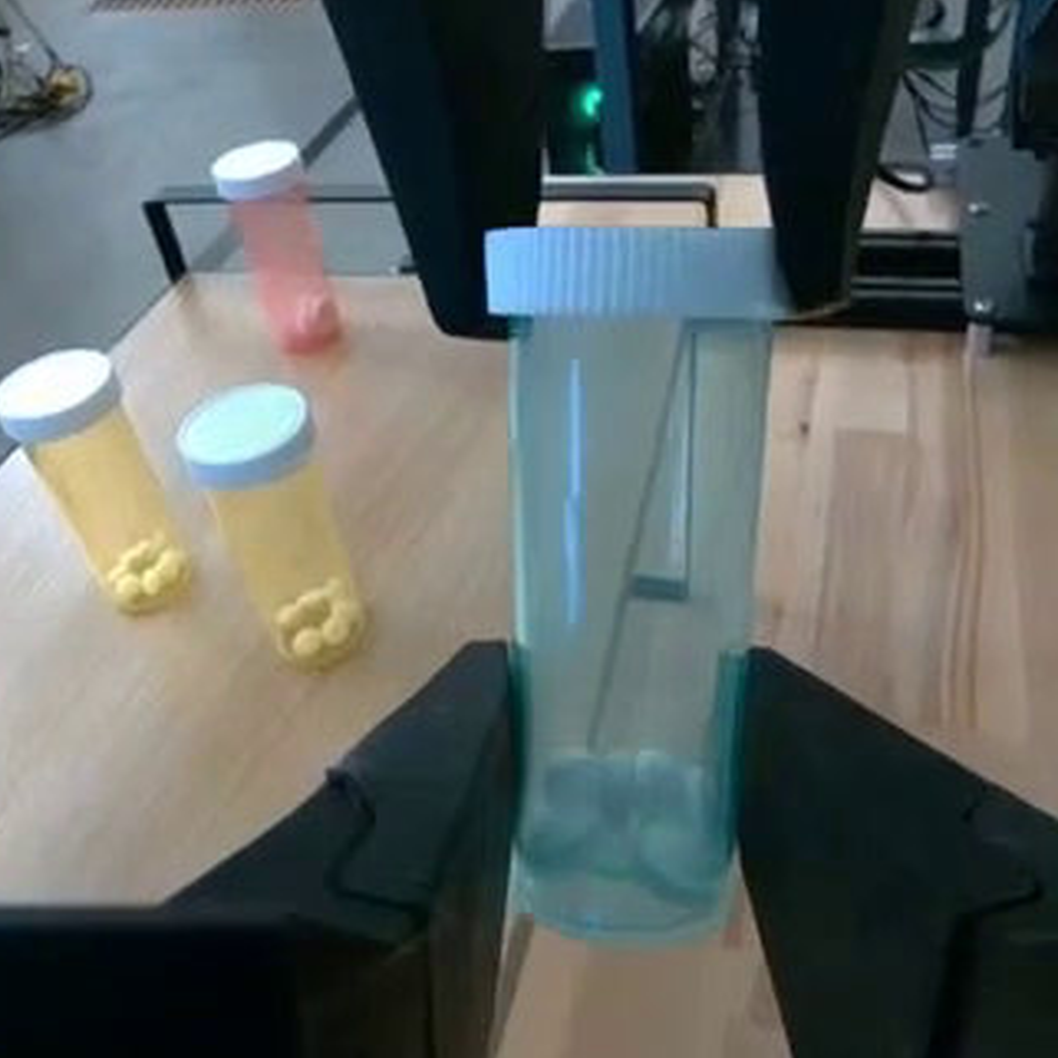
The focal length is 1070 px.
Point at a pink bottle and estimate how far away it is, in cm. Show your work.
Position in the image: (258, 173)
Endpoints: (249, 146), (324, 347)
Size in pixels = √((324 - 249)² + (347 - 146)²) = 215 px
Physical size ≈ 6.4 cm
Distance from the camera = focal length × physical size / size in pixels = 1070 × 6.4 / 215 = 31.9 cm
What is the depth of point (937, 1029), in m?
0.063
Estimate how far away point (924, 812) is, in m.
0.071
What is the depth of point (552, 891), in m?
0.095
